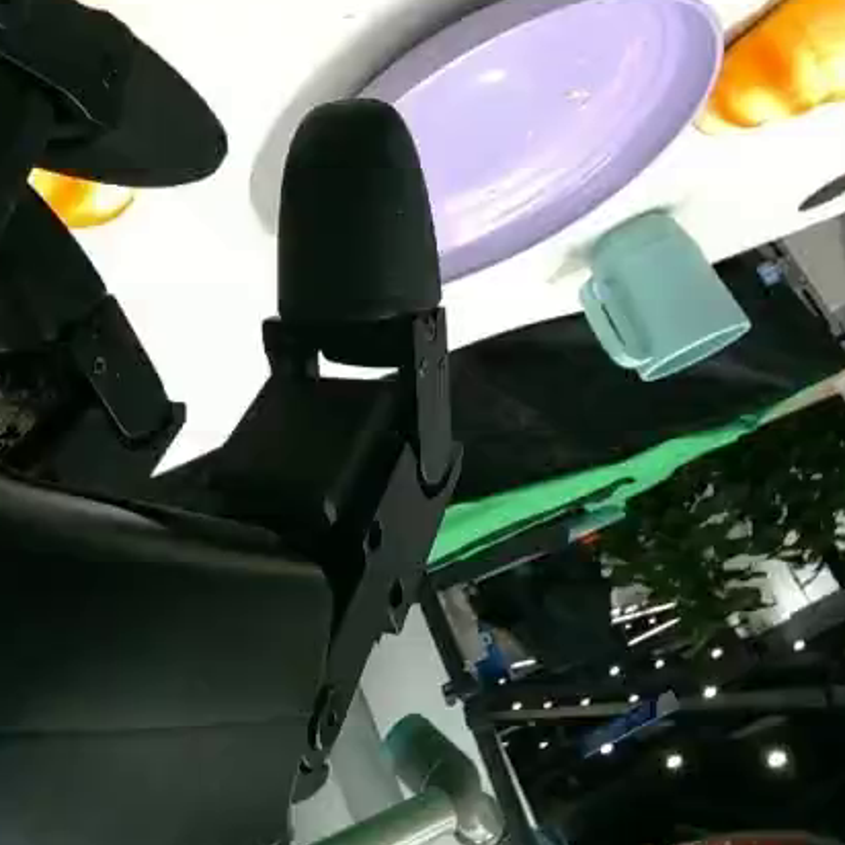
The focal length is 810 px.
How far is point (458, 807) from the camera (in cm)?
140.4
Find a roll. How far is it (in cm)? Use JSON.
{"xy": [817, 37], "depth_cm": 33.8}
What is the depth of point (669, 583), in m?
3.374
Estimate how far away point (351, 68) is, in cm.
27.6
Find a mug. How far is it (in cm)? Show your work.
Location: (655, 292)
Endpoints: (597, 338), (708, 260)
Span in the image = √((708 − 597)² + (338 − 260)²) = 136 px
Real span ≈ 8.7 cm
Distance = focal length × real span / span in the image = 810 × 8.7 / 136 = 51.8 cm
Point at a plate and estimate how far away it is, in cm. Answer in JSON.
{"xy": [552, 101], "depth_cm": 34.4}
